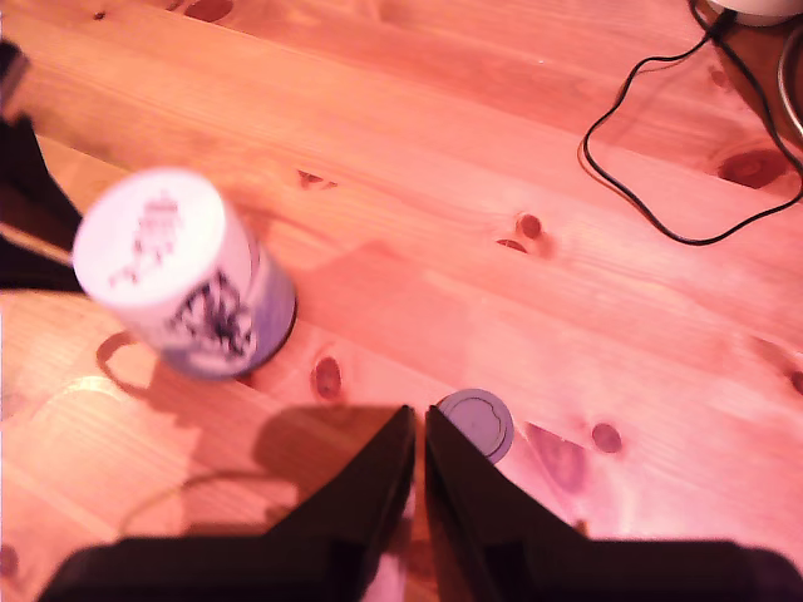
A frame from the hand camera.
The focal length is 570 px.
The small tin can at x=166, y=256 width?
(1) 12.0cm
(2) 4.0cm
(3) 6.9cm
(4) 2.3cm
3
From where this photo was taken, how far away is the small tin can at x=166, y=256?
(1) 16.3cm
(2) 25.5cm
2
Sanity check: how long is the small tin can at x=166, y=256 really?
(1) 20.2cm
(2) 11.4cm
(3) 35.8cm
2
